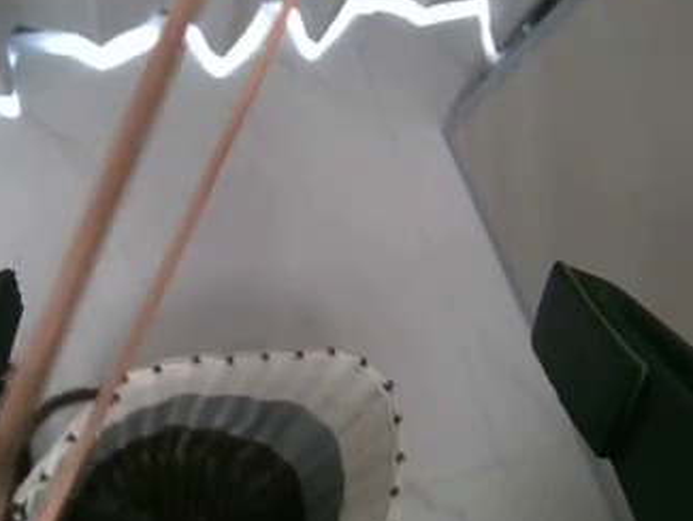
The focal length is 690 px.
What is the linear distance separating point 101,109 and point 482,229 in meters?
0.715

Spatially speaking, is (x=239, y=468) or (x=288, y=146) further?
(x=288, y=146)

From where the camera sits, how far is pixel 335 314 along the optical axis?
1169 mm

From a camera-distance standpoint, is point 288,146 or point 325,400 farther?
point 288,146

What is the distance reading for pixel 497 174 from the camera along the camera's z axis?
4.249 feet

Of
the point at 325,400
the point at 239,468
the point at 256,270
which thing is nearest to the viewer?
the point at 325,400

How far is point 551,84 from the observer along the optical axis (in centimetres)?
117.0

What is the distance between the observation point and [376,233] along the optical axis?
1.242m

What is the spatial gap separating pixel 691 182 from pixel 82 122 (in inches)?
36.38

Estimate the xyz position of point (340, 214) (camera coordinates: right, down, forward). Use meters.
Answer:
(-0.016, -0.080, 1.233)

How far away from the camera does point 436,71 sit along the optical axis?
4.536ft

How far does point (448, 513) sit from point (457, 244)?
465 millimetres

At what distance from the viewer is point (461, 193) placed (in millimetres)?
1323

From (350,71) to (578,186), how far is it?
18.10 inches

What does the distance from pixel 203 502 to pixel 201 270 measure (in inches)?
15.33

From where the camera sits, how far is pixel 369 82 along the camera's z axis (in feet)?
4.367

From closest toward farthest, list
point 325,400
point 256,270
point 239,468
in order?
1. point 325,400
2. point 239,468
3. point 256,270

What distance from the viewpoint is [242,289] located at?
3.718 ft

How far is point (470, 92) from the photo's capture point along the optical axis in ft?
4.433

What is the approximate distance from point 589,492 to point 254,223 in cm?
71.9

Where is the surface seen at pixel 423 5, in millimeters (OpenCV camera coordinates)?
(138, -483, 1377)

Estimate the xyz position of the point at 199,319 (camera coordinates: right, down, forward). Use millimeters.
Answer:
(-240, 95, 1094)

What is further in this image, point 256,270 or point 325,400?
point 256,270
